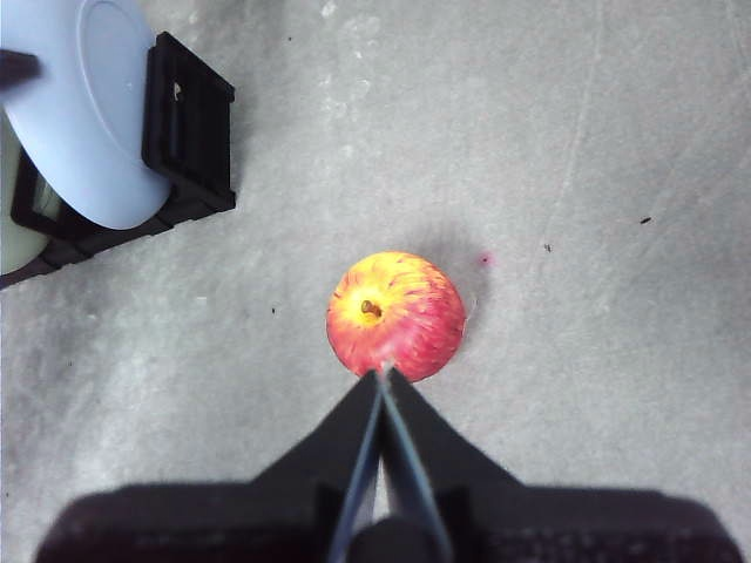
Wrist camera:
**Question:** The distance from the gripper fingertips to the apple is what?
(A) 14 cm
(B) 24 cm
**Answer:** A

